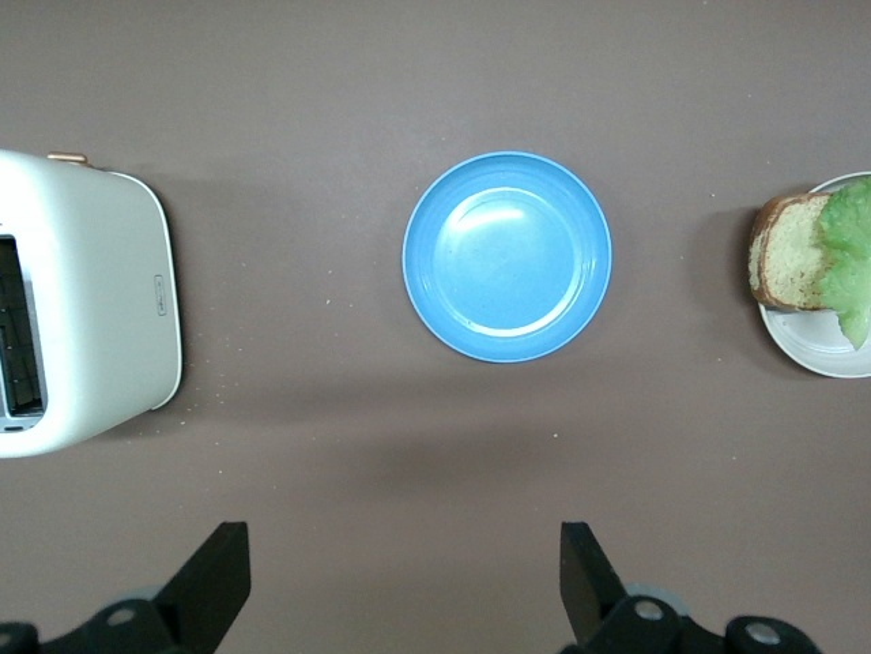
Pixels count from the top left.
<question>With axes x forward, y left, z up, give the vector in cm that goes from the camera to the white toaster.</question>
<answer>38.7, 26.0, 2.0</answer>
